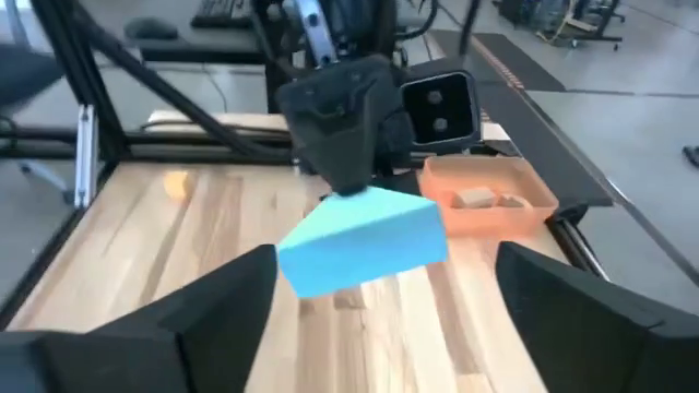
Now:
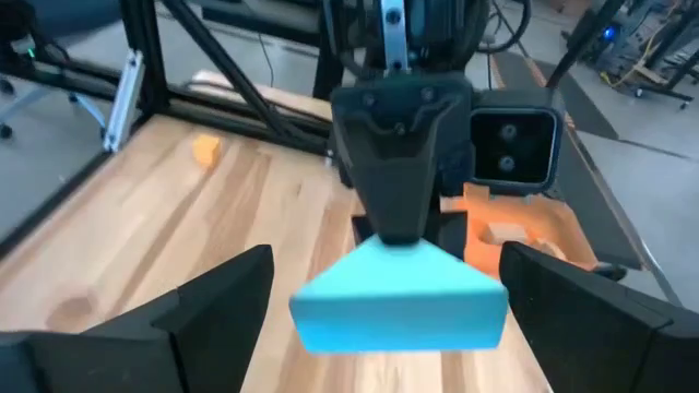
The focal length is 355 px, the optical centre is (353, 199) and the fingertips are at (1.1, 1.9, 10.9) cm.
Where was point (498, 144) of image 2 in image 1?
[430, 110]
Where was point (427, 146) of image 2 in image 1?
[362, 117]
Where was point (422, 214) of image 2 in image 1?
[364, 165]
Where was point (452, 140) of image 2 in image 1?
[384, 110]
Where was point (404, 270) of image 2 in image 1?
[361, 209]
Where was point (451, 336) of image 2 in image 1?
[408, 252]
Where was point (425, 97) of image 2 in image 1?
[353, 79]
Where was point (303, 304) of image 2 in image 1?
[286, 251]
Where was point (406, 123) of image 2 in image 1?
[345, 105]
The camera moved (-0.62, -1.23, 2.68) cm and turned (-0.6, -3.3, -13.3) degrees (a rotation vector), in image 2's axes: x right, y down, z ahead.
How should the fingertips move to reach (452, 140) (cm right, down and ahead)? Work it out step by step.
Match in image 1: (384, 110)
Lens distortion: small
Corrected for the turn = (384, 110) rotated by (0.6, 3.3, 13.3) degrees = (425, 117)
Disparity in x = 425 - 452 = -27 px
Pixels from centre = 425 - 353 = 72 px
Depth = (focal length × move right - pixels from centre × move ahead) / disparity = (355 × (-0.62) - 72 × 2.68) / (-27) = (-220.1 - 192.96) / (-27) = -413.06 / (-27) = 15.3 cm
Right of the camera = (x - centre x) × depth / focal length = (452 - 353) × 15.3 / 355 = 4.3 cm
Down from the camera = (y - centre y) × depth / focal length = (140 - 199) × 15.3 / 355 = -2.5 cm
Offset = (right, down, depth) - fingertips = (4.3, -2.5, 15.3) - (1.1, 1.9, 10.9) = (3.2, -4.4, 4.4) cm
Is that point where the fingertips would close? no
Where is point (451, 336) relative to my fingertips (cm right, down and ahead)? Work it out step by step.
Match in image 1: (408, 252)
Lens distortion: small
Corrected for the turn = (408, 252) rotated by (0.6, 3.3, 13.3) degrees = (415, 262)
Disparity in y = 262 - 336 = -74 px
Pixels from centre = 262 - 199 = 63 px
Depth = (focal length × move down - pixels from centre × move ahead) / disparity = (355 × (-1.23) - 63 × 2.68) / (-74) = (-436.65 - 168.84) / (-74) = -605.49 / (-74) = 8.2 cm
Right of the camera = (x - centre x) × depth / focal length = (451 - 353) × 8.2 / 355 = 2.3 cm
Down from the camera = (y - centre y) × depth / focal length = (336 - 199) × 8.2 / 355 = 3.2 cm
Offset = (right, down, depth) - fingertips = (2.3, 3.2, 8.2) - (1.1, 1.9, 10.9) = (1.2, 1.3, -2.7) cm
Is that point where the fingertips would close? maybe
